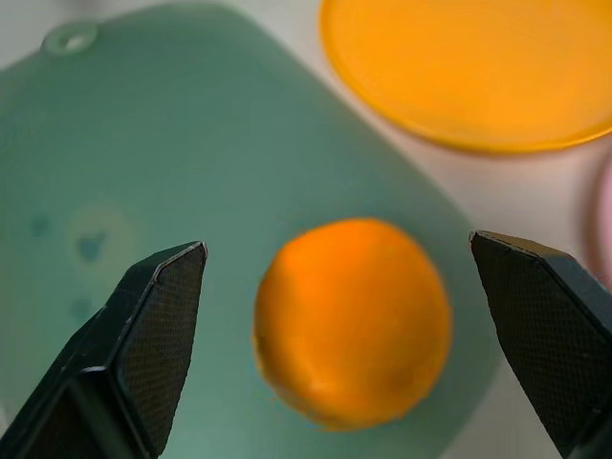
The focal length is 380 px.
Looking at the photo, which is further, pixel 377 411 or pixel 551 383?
pixel 377 411

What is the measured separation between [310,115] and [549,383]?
0.199m

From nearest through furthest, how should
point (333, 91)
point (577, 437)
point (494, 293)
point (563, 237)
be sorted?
1. point (577, 437)
2. point (494, 293)
3. point (563, 237)
4. point (333, 91)

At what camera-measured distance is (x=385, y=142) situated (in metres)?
0.223

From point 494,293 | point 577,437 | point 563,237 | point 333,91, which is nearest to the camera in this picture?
point 577,437

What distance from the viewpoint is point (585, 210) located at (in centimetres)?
19.3

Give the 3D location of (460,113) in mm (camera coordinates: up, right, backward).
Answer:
(70, 97, -228)

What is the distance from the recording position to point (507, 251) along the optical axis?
8.4cm

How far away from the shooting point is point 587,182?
0.198 metres

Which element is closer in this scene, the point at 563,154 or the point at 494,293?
the point at 494,293

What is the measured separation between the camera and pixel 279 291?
0.103 meters

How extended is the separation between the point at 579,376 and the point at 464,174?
0.532 feet

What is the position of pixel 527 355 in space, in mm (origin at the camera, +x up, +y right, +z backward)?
(-26, 47, -77)

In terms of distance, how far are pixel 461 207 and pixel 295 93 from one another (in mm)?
127

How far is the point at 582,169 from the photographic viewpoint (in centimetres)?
20.2

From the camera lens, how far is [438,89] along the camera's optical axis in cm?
23.9

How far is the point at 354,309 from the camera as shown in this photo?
9.9 cm

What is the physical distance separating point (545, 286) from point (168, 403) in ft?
0.247

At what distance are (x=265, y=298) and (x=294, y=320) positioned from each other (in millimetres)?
11

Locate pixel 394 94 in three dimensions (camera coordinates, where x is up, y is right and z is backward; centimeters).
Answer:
(8.6, 5.9, -23.9)

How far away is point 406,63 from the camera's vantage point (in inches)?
9.93

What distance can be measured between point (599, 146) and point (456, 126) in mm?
75

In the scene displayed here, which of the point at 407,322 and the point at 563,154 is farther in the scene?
the point at 563,154
